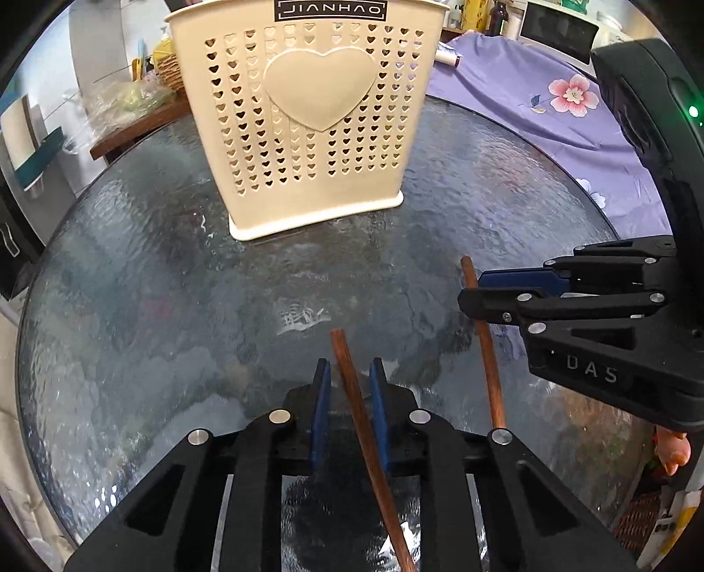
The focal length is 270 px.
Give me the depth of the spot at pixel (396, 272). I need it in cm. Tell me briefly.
Looks like 16.8 centimeters.
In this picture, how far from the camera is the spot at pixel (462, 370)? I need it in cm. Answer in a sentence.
The depth is 13.5 centimeters.
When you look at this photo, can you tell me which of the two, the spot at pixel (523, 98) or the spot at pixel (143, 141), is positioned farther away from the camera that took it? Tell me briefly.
The spot at pixel (523, 98), I'd say.
